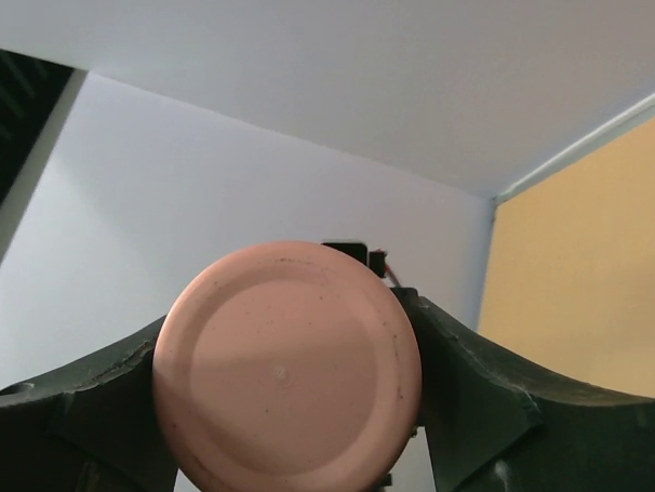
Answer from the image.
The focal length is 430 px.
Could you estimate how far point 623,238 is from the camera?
The camera sees point 623,238 at a depth of 22.3 inches.
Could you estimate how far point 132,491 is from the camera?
The camera sees point 132,491 at a depth of 3.6 inches.
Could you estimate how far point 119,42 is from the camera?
The camera sees point 119,42 at a depth of 28.0 inches.
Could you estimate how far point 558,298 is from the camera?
The camera sees point 558,298 at a depth of 25.7 inches.
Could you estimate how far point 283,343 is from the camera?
The camera sees point 283,343 at a depth of 4.0 inches.
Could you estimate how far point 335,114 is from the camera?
The camera sees point 335,114 at a depth of 30.7 inches.
